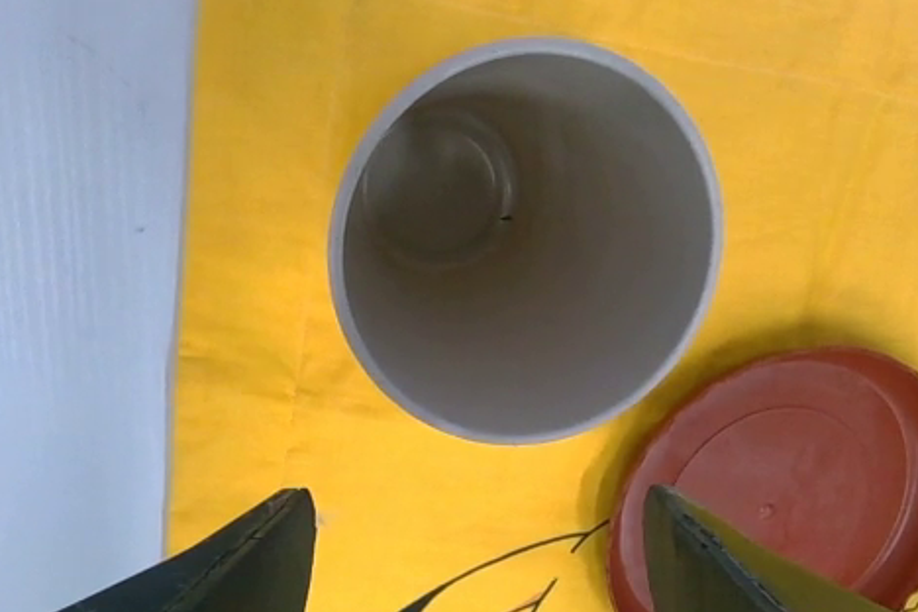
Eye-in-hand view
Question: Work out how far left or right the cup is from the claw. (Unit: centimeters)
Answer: 1.7 centimetres to the right.

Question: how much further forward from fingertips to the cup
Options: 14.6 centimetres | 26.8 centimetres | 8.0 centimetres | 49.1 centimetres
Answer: 14.6 centimetres

